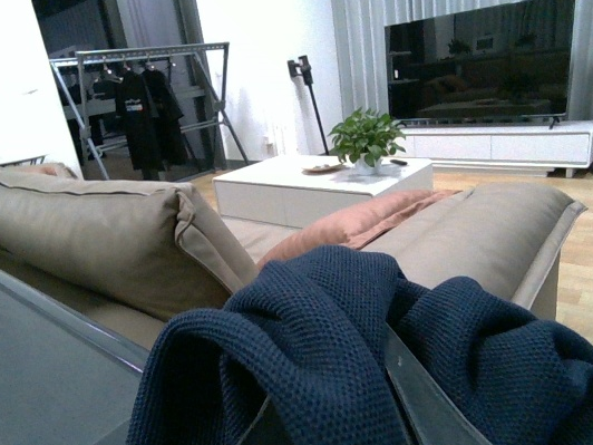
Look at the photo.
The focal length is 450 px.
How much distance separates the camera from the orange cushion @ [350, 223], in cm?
Roughly 96.3 cm from the viewpoint.
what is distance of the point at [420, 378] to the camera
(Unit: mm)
I'd estimate 70 mm.
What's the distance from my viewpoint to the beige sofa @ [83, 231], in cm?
The depth is 65.2 cm.
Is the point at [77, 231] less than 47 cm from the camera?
No
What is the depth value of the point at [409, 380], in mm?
69 mm.
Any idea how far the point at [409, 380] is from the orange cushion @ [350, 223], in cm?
~89.9 cm
